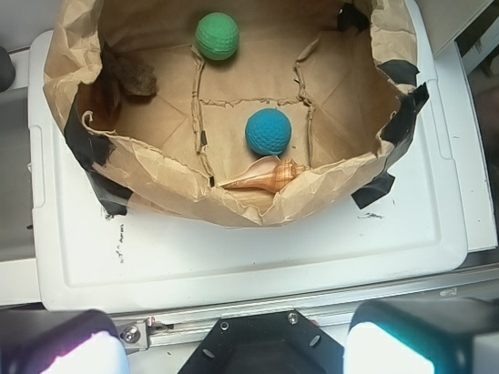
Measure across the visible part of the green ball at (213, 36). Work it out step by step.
Physical size ~ 4.0 cm
Edge pixels: (195, 36), (239, 36)
Size in the image = 239 - 195 = 44 px
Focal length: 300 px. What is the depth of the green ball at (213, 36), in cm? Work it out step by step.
Distance from the camera = focal length * physical size / size in the image = 300 * 4.0 / 44 = 27.3 cm
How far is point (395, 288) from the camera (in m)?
0.277
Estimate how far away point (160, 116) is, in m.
0.293
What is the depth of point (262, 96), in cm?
29.5
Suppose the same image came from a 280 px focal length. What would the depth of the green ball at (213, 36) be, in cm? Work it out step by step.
Distance from the camera = focal length * physical size / size in the image = 280 * 4.0 / 44 = 25.5 cm
